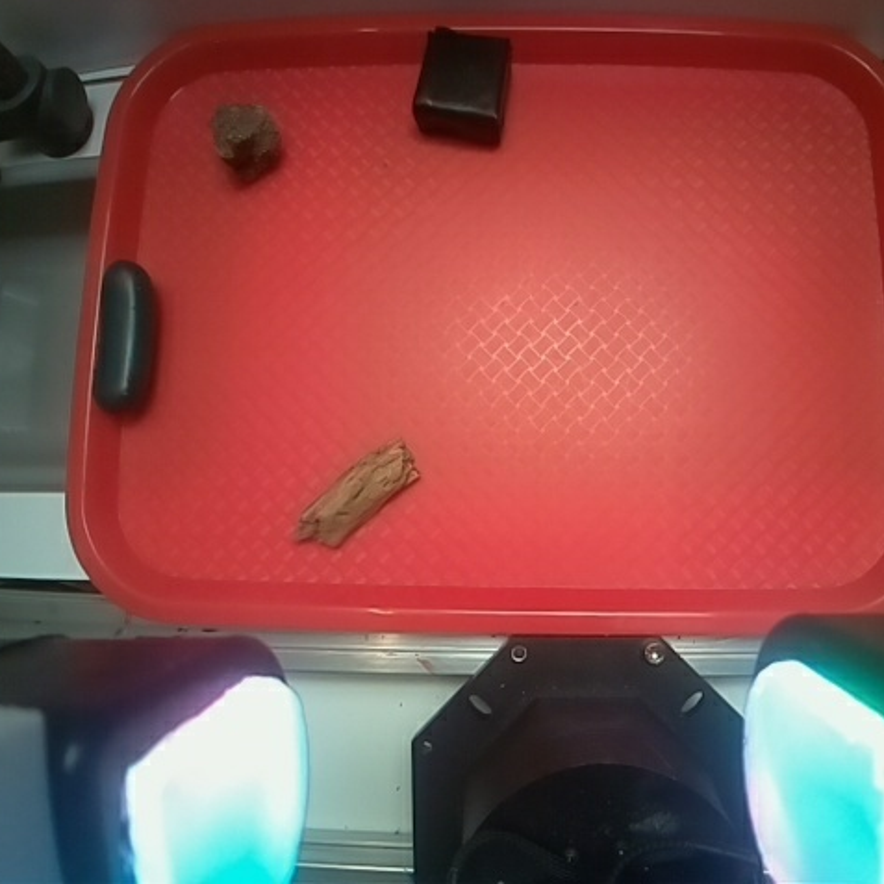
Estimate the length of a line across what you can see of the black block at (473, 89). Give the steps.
Physical span ≈ 4.0 cm
Edges: (420, 81), (506, 94)
Span in the image = √((506 − 420)² + (94 − 81)²) = 87 px
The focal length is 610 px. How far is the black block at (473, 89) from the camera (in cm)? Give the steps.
Distance = focal length × physical span / span in the image = 610 × 4.0 / 87 = 28.0 cm
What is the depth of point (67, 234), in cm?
29.6
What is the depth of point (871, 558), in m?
0.266
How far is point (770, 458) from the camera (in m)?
0.271
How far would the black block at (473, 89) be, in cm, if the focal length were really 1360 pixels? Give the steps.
Distance = focal length × physical span / span in the image = 1360 × 4.0 / 87 = 62.5 cm
